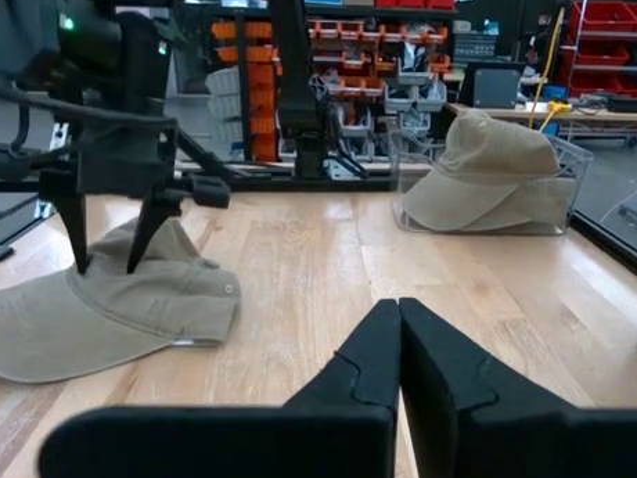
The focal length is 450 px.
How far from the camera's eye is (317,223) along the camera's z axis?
0.616 m

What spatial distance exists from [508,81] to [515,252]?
1896 millimetres

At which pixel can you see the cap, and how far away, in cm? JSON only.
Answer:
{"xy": [87, 320], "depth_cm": 35.1}

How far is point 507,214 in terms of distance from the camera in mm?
563

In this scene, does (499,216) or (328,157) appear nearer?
(499,216)

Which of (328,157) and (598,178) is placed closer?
(328,157)

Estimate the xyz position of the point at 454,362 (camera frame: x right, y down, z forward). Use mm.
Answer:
(22, 20, 70)

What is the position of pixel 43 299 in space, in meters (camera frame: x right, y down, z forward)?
(-0.211, 0.047, 0.362)

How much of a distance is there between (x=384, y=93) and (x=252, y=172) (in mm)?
1589

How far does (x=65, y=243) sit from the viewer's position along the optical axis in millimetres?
563

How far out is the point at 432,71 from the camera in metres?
2.139

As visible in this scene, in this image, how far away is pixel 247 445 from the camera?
36 mm

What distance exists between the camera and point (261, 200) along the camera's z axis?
705mm

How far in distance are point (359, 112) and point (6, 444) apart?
83.89 inches

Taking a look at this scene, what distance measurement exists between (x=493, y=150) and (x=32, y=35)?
460 millimetres

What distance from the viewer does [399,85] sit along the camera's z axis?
7.175 feet

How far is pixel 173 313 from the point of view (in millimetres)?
358

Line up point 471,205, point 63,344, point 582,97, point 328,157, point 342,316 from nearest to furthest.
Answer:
point 63,344
point 342,316
point 471,205
point 328,157
point 582,97
